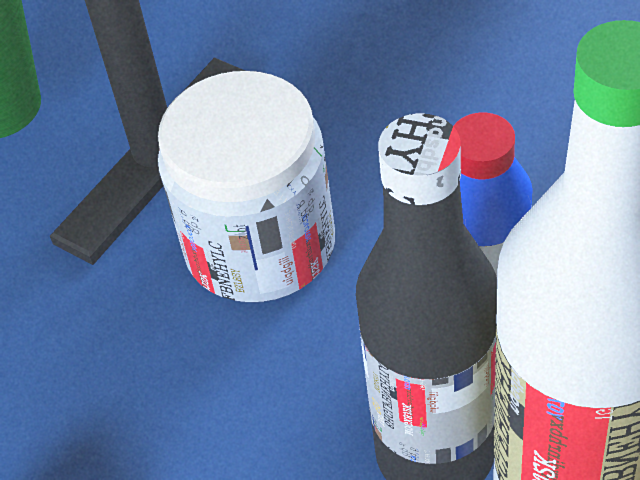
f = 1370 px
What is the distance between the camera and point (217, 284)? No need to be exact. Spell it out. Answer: Seven hundred thirty-seven millimetres.
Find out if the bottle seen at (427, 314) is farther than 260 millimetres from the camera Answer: Yes.
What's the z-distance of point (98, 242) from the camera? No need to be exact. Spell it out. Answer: Seven hundred sixty-nine millimetres.
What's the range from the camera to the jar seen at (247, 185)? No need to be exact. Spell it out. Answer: Six hundred sixty-nine millimetres.
